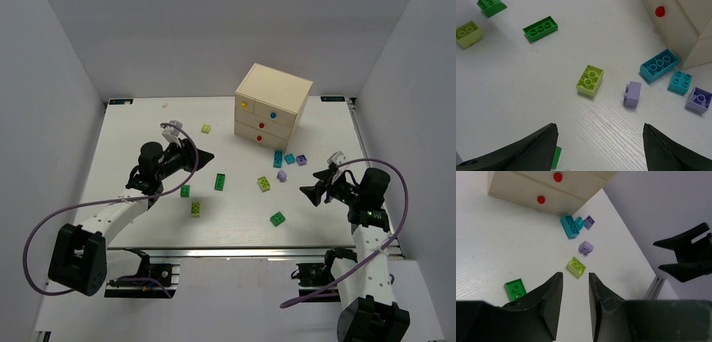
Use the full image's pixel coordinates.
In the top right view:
The range from the camera to the lime brick near (x=591, y=80) is 13.1 inches.
The estimated width of the lime brick near (x=591, y=80) is 1.4 inches.
The breadth of the lilac brick near (x=632, y=93) is about 0.9 inches.
The estimated length of the lime brick near (x=591, y=80) is 2.1 inches.
Tip to tip, the lilac brick near (x=632, y=93) measures about 1.8 inches.
